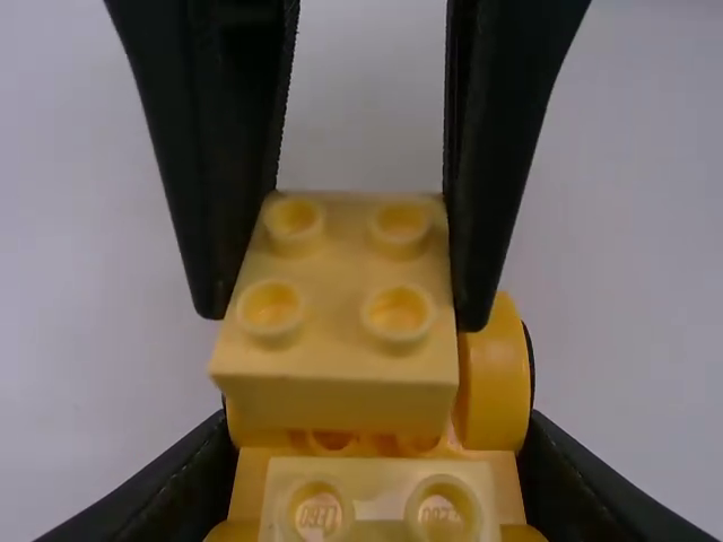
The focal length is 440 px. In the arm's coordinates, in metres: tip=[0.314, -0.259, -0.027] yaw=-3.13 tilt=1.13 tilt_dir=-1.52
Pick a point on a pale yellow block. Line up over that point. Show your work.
Pale yellow block: at (381, 506)
Going straight down, the gripper lands at: (373, 435)
Offset right in the image ≈ 0.003 m
Offset up in the image ≈ -0.020 m
Image right, in the arm's axes = (cos(yaw), sin(yaw)) = (cos(-3.13), sin(-3.13)) = (-1.000, -0.012)
Image up, in the arm's axes = (-sin(yaw), cos(yaw)) = (0.012, -1.000)
Move = offset right × image right + offset up × image up = 0.003 × (-1.000, -0.012) + (-0.020) × (0.012, -1.000) = (-0.003, 0.020) m
Target = tip + move = (0.314, -0.259) + (-0.003, 0.020) = (0.311, -0.239) m
Length of the move = √((-0.003)² + 0.020²) = 0.02022 m
Already lined up (within 0.02 m)? 0.02022 ≥ 0.02, so no
